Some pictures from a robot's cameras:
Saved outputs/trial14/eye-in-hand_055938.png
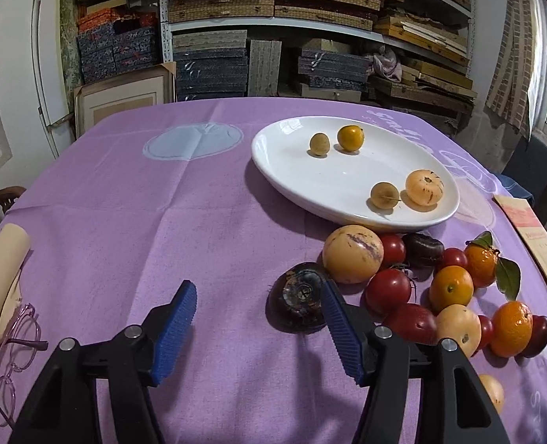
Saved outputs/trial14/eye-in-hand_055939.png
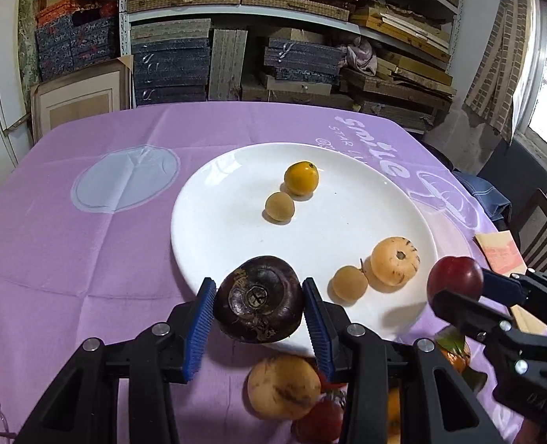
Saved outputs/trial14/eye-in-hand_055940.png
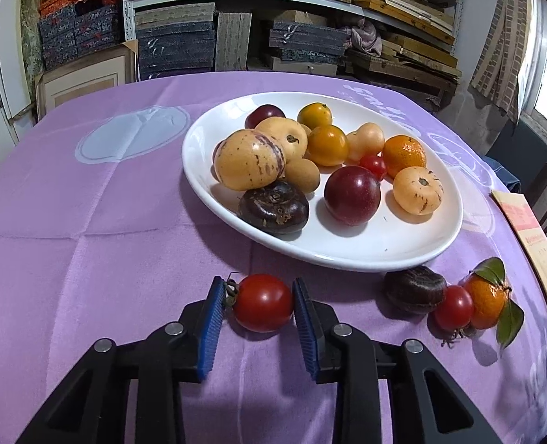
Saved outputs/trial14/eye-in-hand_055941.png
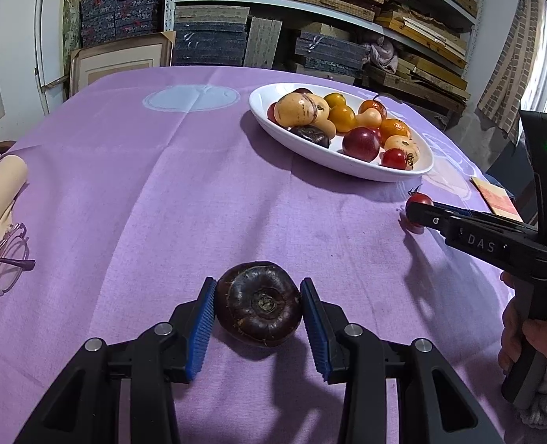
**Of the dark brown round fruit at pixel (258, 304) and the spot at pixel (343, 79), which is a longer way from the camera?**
The spot at pixel (343, 79)

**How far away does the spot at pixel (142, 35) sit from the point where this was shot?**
83.5 cm

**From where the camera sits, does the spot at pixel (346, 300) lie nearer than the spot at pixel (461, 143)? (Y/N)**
Y

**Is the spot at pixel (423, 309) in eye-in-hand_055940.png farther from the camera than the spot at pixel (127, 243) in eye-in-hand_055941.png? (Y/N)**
N

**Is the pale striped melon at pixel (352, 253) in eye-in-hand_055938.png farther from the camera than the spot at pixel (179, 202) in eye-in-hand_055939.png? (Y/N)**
N

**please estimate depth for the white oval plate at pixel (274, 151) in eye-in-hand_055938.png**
28.6 cm

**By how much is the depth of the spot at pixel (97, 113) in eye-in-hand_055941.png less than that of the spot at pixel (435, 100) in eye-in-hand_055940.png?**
87.8 cm

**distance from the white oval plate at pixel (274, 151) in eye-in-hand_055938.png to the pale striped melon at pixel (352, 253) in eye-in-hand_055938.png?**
17.8 cm

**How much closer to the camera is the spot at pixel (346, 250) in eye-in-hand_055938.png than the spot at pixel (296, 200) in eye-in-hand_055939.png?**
11.5 cm

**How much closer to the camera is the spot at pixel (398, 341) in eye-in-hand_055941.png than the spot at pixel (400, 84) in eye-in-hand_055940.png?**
96.0 cm

